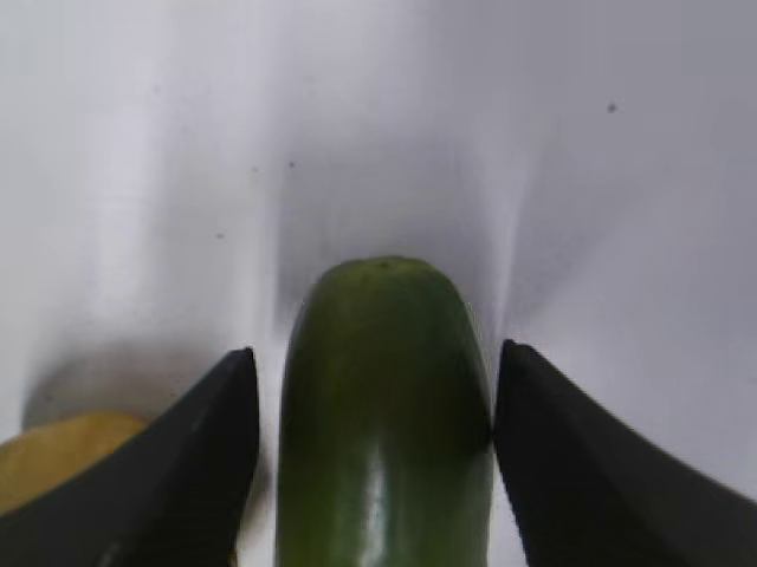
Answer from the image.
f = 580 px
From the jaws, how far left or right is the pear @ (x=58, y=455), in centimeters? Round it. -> 7 left
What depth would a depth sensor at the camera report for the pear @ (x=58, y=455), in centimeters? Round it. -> 12
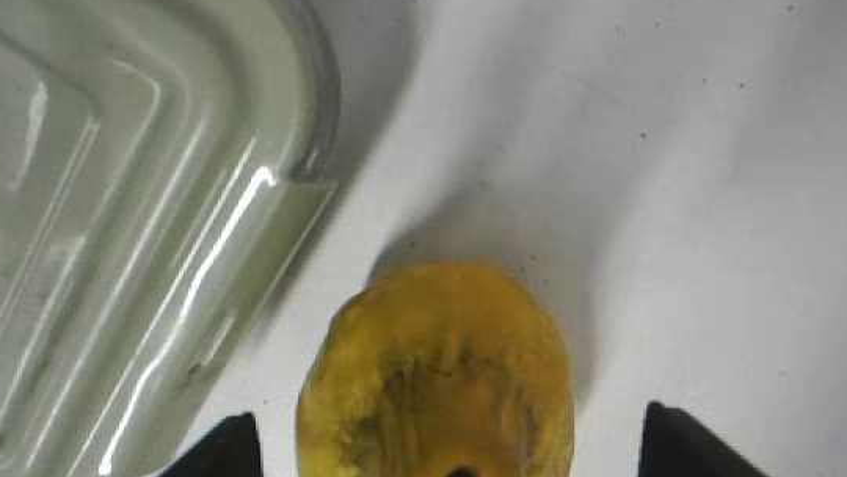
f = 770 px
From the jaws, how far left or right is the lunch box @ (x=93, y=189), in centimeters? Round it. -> 7 left
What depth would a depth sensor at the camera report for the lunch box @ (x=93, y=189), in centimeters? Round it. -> 15
